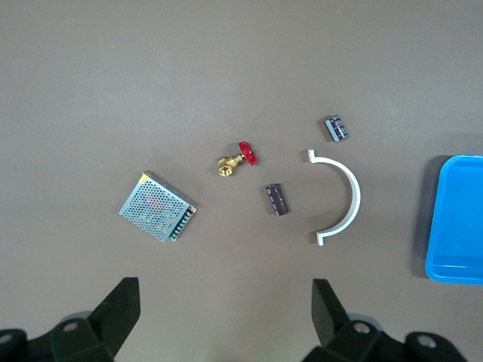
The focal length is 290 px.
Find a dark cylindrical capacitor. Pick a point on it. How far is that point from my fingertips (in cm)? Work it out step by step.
Where the fingertips would meet: at (225, 294), depth: about 16.4 cm
Dark cylindrical capacitor: at (274, 191), depth: about 58.9 cm
Forward = object depth - fingertip depth = 58.9 - 16.4 = 42.5 cm
Right of the fingertips: about 7.1 cm
Down from the fingertips: about -4.7 cm
Distance = sqrt(forward^2 + right^2 + down^2) = sqrt(42.5^2 + 7.1^2 + (-4.7)^2) = 43.3 cm
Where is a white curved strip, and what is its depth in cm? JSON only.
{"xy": [349, 218], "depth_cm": 59.0}
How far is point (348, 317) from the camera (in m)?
0.119
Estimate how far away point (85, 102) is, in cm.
59.1
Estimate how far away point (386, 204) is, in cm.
60.9
